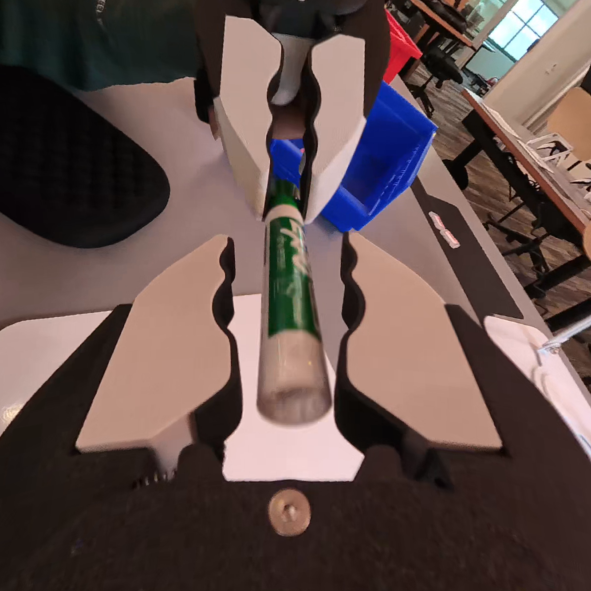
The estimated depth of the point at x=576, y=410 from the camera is 0.488 metres.
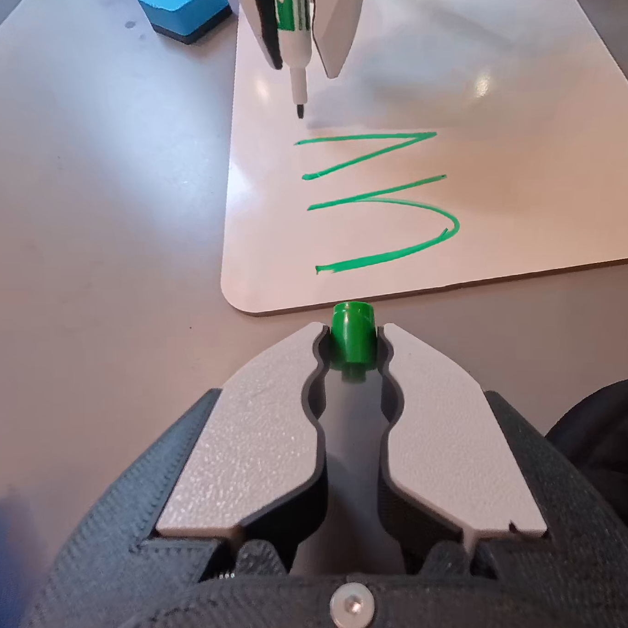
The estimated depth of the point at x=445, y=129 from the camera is 0.217 metres.
